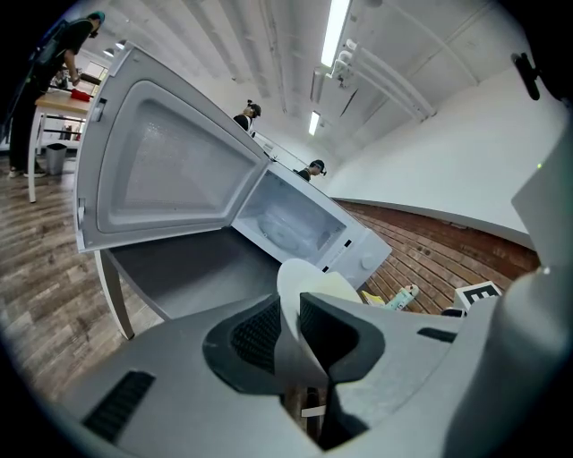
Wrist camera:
What's the as-the-crow-flies distance from pixel x=359, y=148 to pixel x=202, y=220? Report lengths in centimeters. Tell me briefly.
The actual distance between pixel x=359, y=148 and pixel x=202, y=220 is close to 424.5 cm.
Is pixel x=390, y=213 nearer the camera than pixel x=243, y=224 is?
no
Which has the larger distance to the camera, pixel x=349, y=134 or pixel x=334, y=156? Tell me briefly.
In this photo, of pixel x=349, y=134 and pixel x=334, y=156, the more distant one is pixel x=334, y=156.
Estimate the true distance between pixel x=278, y=250 and pixel x=349, y=134. Report lengths in centimeters. Tell me briefly.
Pixel x=349, y=134 lies at a distance from pixel x=278, y=250 of about 391.1 cm.
Pixel x=202, y=220 and pixel x=359, y=148: which of them is farther from the lens? Tell me briefly.
Of the pair pixel x=202, y=220 and pixel x=359, y=148, the one farther out is pixel x=359, y=148.
